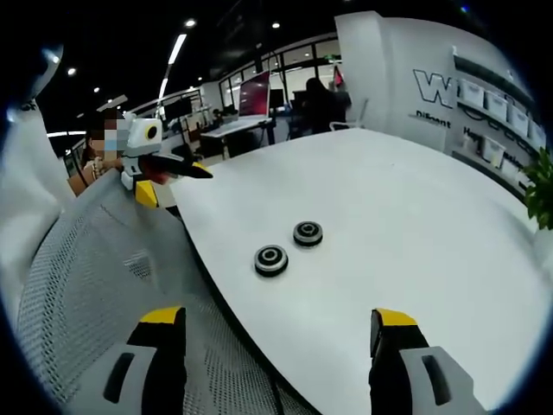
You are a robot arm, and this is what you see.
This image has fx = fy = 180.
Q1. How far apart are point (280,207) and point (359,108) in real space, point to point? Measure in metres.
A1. 2.25 metres.

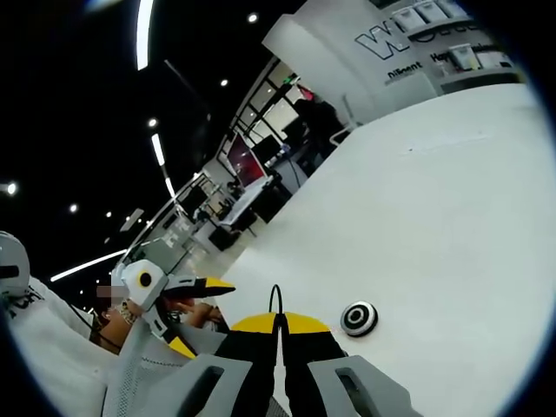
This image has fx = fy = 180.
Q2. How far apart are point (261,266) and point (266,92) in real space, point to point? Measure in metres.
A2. 3.62 metres.

